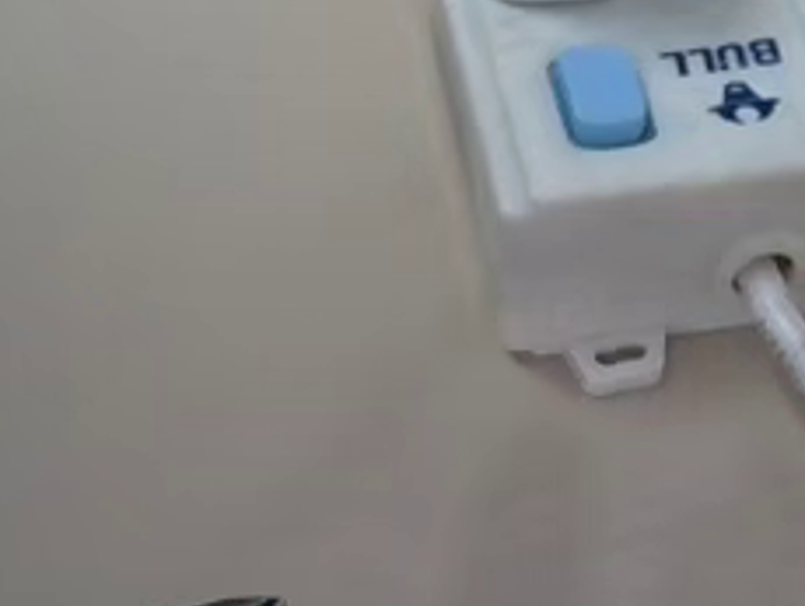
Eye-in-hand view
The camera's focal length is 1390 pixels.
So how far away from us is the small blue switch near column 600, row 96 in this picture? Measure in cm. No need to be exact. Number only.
19
